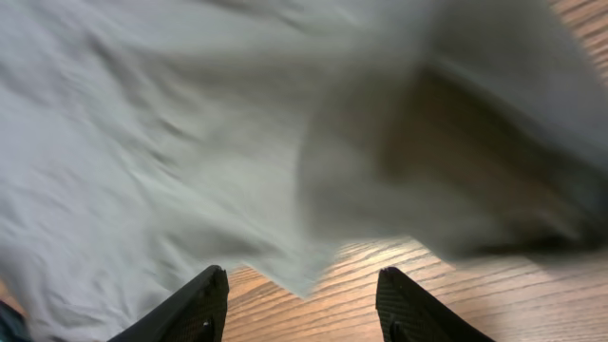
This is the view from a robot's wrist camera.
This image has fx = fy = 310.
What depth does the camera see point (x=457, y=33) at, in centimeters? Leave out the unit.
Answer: 15.5
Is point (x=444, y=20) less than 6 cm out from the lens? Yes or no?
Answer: no
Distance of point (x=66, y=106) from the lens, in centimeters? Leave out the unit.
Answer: 24.5
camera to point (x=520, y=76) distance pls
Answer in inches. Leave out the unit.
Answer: 6.2
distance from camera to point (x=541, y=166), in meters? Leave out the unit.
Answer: 0.173
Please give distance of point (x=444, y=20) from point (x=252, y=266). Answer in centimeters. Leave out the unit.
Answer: 22.7
